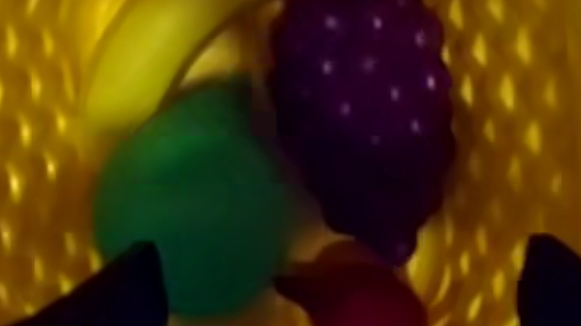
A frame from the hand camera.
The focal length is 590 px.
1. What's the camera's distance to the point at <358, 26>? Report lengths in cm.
18.7 centimeters
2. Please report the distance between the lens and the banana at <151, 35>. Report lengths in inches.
7.5 inches
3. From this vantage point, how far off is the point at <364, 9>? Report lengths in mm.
186 millimeters
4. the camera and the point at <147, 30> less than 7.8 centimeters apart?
no
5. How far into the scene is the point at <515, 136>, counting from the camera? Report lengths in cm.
19.1 centimeters
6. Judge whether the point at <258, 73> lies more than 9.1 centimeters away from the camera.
yes
